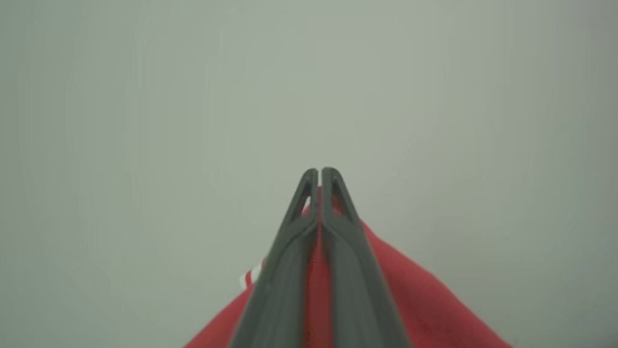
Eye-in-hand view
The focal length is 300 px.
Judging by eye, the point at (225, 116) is 421 mm from the camera.
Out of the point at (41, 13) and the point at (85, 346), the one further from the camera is the point at (85, 346).
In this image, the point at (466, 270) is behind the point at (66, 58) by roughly 71 mm.
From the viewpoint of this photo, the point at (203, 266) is 445 mm away.
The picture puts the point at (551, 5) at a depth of 412 mm.
